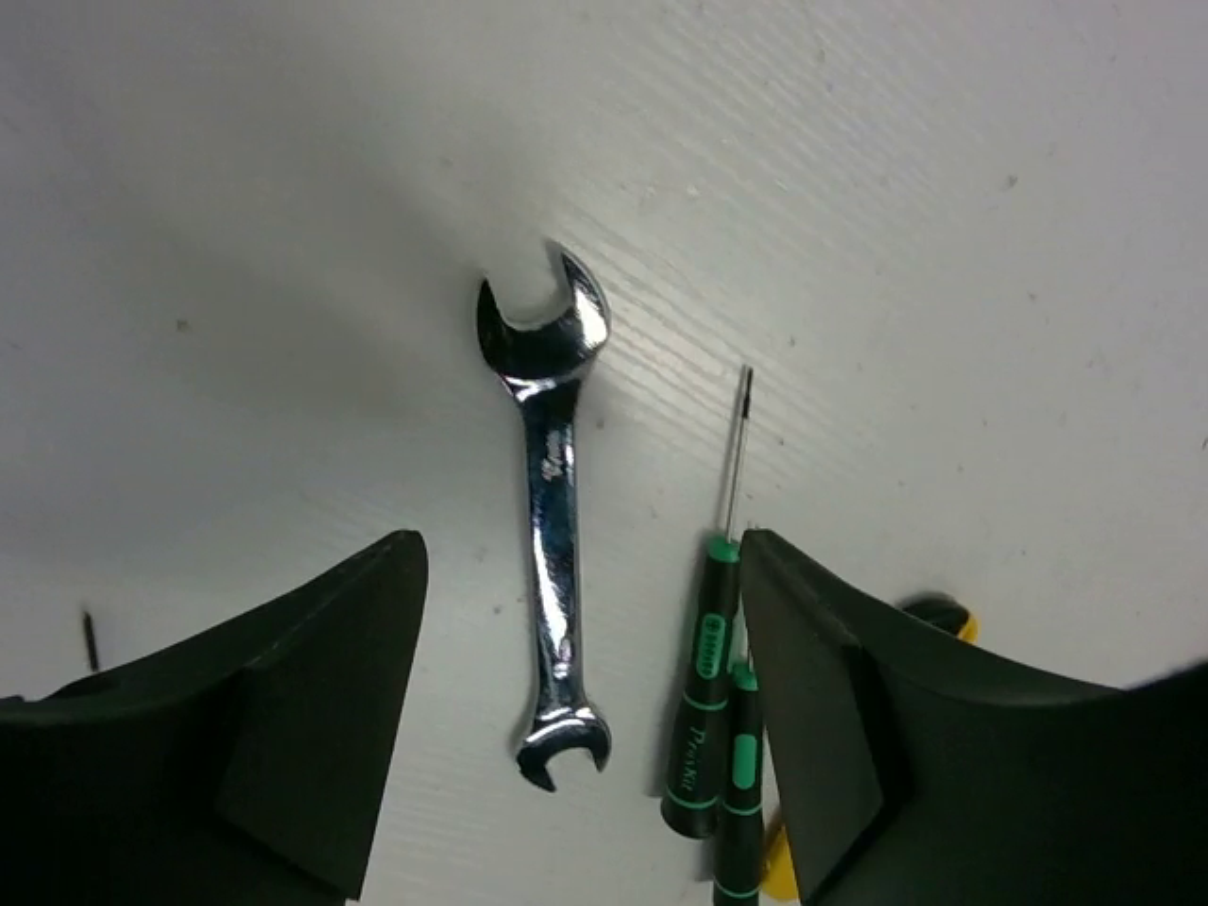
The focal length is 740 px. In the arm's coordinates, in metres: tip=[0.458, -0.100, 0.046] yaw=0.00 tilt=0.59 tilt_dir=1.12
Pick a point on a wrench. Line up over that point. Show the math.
Wrench: pixel (542, 363)
Spot straight below the gripper: (542, 475)
Gap right in the picture ≈ 0.001 m
Gap up in the picture ≈ 0.028 m
Picture right, in the arm's axes = (cos(yaw), sin(yaw)) = (cos(0.00), sin(0.00)) = (1.000, 0.000)
Picture up, in the arm's axes = (-sin(yaw), cos(yaw)) = (0.000, 1.000)
Move = gap right · picture right + gap up · picture up = 0.001 · (1.000, 0.000) + 0.028 · (0.000, 1.000) = (0.001, 0.028) m
Goal = tip + move = (0.458, -0.100) + (0.001, 0.028) = (0.459, -0.072) m
Distance to move = √(0.001² + 0.028²) = 0.028 m
Lined up already (within 0.02 m)? 0.028 ≥ 0.02, so no
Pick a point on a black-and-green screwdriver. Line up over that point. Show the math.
Black-and-green screwdriver: pixel (699, 735)
Spot straight below the gripper: (542, 475)
Gap right in the picture ≈ 0.043 m
Gap up in the picture ≈ -0.086 m
Picture right, in the arm's axes = (cos(yaw), sin(yaw)) = (cos(0.00), sin(0.00)) = (1.000, 0.000)
Picture up, in the arm's axes = (-sin(yaw), cos(yaw)) = (0.000, 1.000)
Move = gap right · picture right + gap up · picture up = 0.043 · (1.000, 0.000) + (-0.086) · (0.000, 1.000) = (0.043, -0.086) m
Goal = tip + move = (0.458, -0.100) + (0.043, -0.086) = (0.501, -0.186) m
Distance to move = √(0.043² + (-0.086)²) = 0.096 m
Lined up already (within 0.02 m)? 0.096 ≥ 0.02, so no
